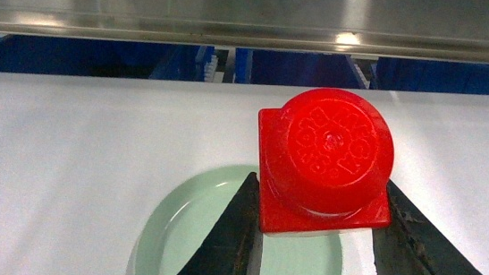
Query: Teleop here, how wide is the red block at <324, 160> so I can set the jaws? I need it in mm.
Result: 31 mm
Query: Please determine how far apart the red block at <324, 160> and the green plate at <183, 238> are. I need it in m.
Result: 0.298 m
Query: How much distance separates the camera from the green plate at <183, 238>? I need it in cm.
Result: 32.9 cm
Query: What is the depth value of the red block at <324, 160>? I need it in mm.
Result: 74 mm
